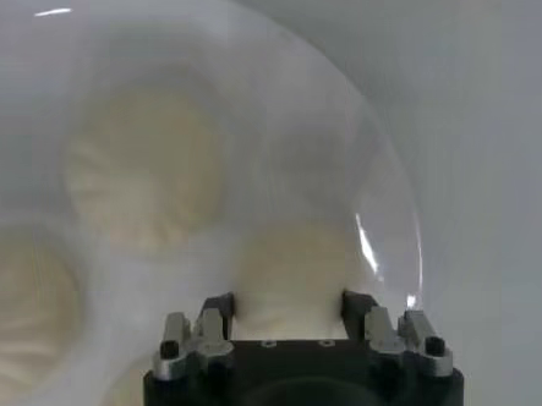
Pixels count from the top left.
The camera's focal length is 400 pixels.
(1) What's the depth to the surface at (417, 188)?
Solution: 26.8 cm
(2) Please tell me the depth of the surface at (70, 162) as seen from the camera.
Solution: 20.6 cm
(3) How far off is the surface at (189, 219) from whoever took this picture?
Solution: 22.3 cm
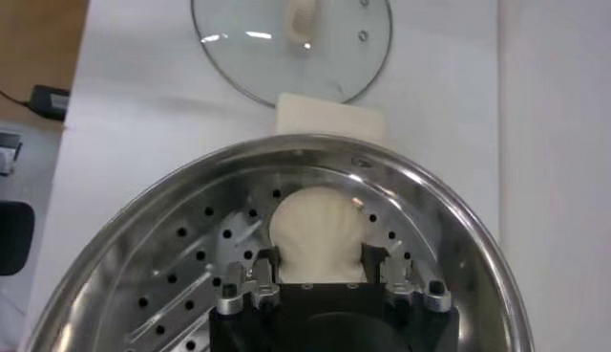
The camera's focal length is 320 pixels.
(4) What's the depth to the surface at (306, 305)?
Solution: 14.6 cm
(5) Please tell me the depth of the surface at (405, 45) as seen from the camera.
Solution: 47.0 cm
(6) How far off is the surface at (69, 126) from whoever took this picture?
Solution: 36.1 cm
